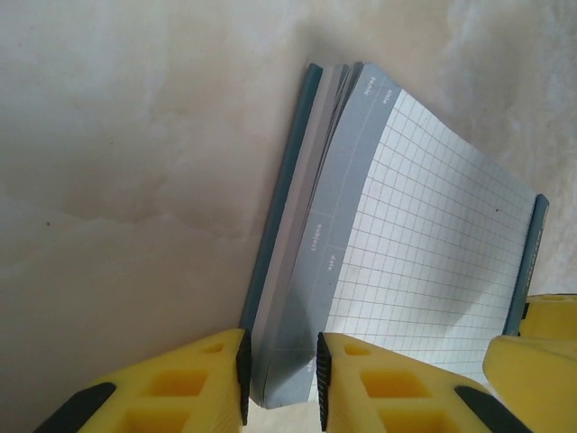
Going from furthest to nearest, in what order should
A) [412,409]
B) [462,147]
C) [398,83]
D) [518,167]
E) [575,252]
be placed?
[575,252], [518,167], [462,147], [398,83], [412,409]

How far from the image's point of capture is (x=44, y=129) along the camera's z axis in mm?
65

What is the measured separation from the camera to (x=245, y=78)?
87mm

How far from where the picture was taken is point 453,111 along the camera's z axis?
5.53 inches

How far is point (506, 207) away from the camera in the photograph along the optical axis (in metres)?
0.170

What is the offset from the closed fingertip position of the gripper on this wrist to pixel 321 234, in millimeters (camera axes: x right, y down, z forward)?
(10, -30, 4)

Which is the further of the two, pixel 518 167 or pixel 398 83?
pixel 518 167

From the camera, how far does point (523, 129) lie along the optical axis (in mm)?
178

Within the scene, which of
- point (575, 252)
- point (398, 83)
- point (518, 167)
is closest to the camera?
point (398, 83)

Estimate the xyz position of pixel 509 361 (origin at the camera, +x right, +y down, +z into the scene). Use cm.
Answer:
(7.3, 4.6, 11.3)

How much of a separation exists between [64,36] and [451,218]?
0.138 m

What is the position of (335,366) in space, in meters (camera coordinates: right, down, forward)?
(0.011, 0.030, 0.073)

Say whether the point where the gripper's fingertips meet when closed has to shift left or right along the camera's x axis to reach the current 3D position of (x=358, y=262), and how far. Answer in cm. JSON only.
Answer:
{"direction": "right", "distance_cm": 2.3}

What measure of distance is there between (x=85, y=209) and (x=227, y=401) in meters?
0.046

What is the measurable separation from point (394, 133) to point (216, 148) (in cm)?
6.0

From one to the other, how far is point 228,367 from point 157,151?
4.8 cm

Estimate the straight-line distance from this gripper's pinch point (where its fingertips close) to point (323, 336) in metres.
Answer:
0.012

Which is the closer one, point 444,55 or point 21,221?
point 21,221

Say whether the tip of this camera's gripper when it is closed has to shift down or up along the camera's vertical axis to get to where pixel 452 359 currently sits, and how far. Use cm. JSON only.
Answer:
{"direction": "down", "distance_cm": 2.9}

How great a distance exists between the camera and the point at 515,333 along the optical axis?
178 mm

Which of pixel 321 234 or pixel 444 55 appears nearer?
pixel 321 234

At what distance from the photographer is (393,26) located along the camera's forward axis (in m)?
0.115

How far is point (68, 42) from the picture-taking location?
0.066m

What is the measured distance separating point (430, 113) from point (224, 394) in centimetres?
11.1

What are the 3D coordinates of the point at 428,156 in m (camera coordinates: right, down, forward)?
(0.053, -0.023, 0.128)

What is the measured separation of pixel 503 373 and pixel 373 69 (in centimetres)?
10.5

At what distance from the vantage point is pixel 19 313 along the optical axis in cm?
6.7
